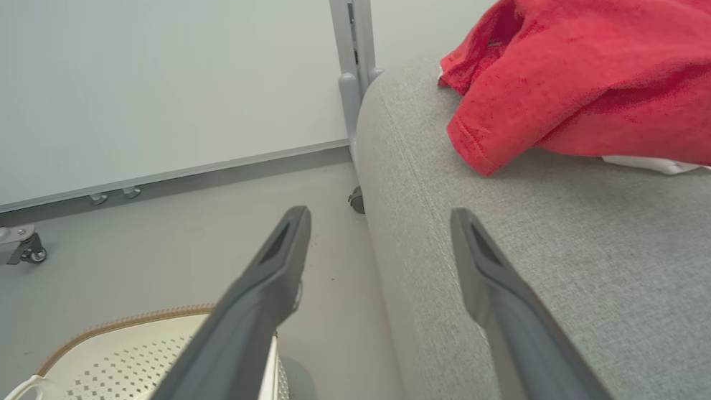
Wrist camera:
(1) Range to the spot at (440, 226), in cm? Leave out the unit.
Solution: 27
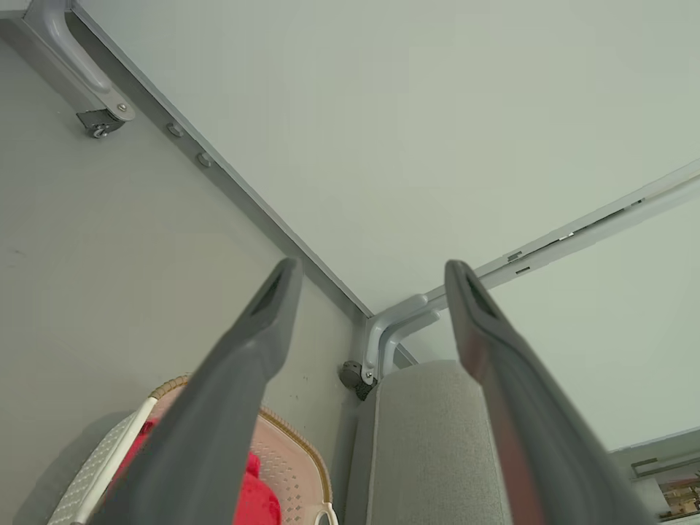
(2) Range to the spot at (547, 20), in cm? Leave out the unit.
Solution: 56
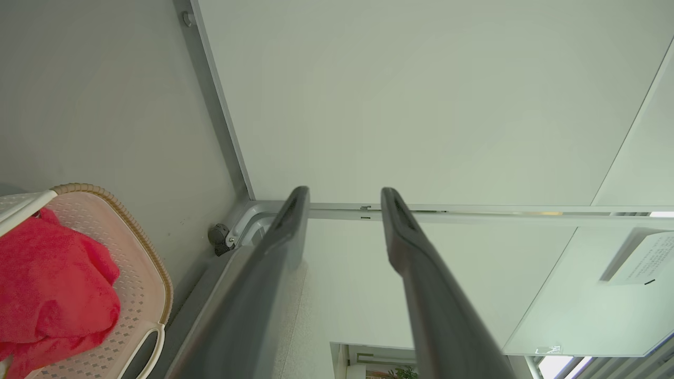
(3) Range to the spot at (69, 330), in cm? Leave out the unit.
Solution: 33
